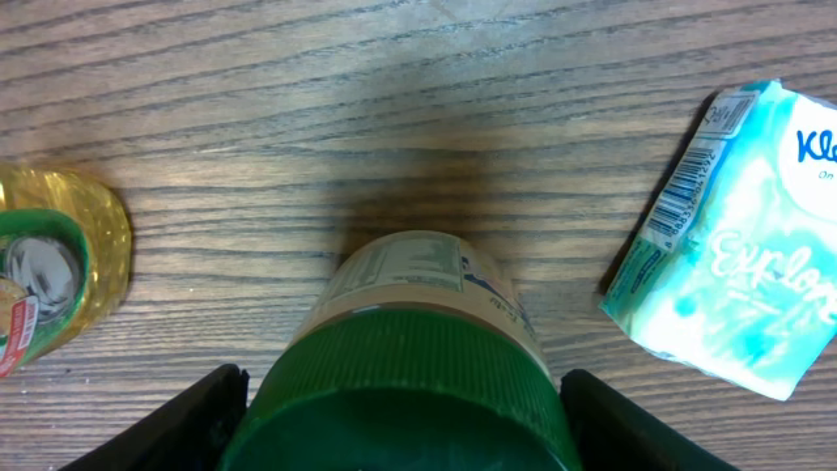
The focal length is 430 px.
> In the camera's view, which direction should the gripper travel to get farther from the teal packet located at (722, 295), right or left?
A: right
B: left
B
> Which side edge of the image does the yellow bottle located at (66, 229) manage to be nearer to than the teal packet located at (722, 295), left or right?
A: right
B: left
B
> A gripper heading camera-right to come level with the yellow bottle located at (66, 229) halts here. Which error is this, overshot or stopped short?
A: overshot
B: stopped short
A
